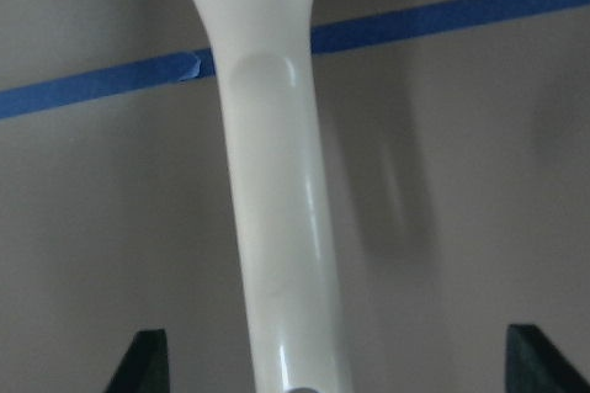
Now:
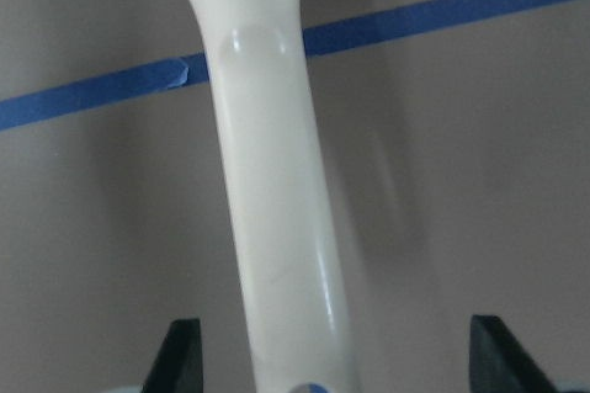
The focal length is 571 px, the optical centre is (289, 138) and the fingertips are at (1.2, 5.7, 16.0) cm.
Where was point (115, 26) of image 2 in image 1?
[130, 19]
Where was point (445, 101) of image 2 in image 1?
[452, 100]
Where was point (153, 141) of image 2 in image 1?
[165, 129]
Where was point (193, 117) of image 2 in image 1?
[205, 109]
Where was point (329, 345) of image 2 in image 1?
[325, 352]
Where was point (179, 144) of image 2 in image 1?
[190, 133]
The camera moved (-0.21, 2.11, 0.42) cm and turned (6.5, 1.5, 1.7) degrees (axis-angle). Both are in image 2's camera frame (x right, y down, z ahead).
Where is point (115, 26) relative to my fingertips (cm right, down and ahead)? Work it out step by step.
Match in image 1: (130, 19)
Lens distortion: small
With the camera's turn undone = (130, 19) rotated by (-6.5, -1.5, -1.7) degrees = (114, 90)
Shift in y = 90 − 26 = 64 px
Pixels from centre = 90 − 138 = -48 px
Depth = (focal length × move down − pixels from centre × move ahead) ÷ shift = (571 × 2.11 − (-48) × 0.42) ÷ 64 = (1204.81 − (-20.16)) ÷ 64 = 1224.97 ÷ 64 = 19.1 cm
Right of the camera = (x − centre x) × depth ÷ focal length = (115 − 289) × 19.1 ÷ 571 = -5.8 cm
Down from the camera = (y − centre y) × depth ÷ focal length = (26 − 138) × 19.1 ÷ 571 = -3.7 cm
From the fingertips = (right, down, depth) − fingertips = (-5.8, -3.7, 19.1) − (1.2, 5.7, 16.0) = (-7.0, -9.4, 3.1) cm
Between the fingers? no
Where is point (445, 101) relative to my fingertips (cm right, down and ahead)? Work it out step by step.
Match in image 1: (452, 100)
Lens distortion: small
With the camera's turn undone = (452, 100) rotated by (-6.5, -1.5, -1.7) degrees = (435, 160)
Shift in y = 160 − 101 = 59 px
Pixels from centre = 160 − 138 = 22 px
Depth = (focal length × move down − pixels from centre × move ahead) ÷ shift = (571 × 2.11 − 22 × 0.42) ÷ 59 = (1204.81 − 9.24) ÷ 59 = 1195.57 ÷ 59 = 20.3 cm
Right of the camera = (x − centre x) × depth ÷ focal length = (445 − 289) × 20.3 ÷ 571 = 5.5 cm
Down from the camera = (y − centre y) × depth ÷ focal length = (101 − 138) × 20.3 ÷ 571 = -1.3 cm
From the fingertips = (right, down, depth) − fingertips = (5.5, -1.3, 20.3) − (1.2, 5.7, 16.0) = (4.3, -7.0, 4.3) cm
Between the fingers? no
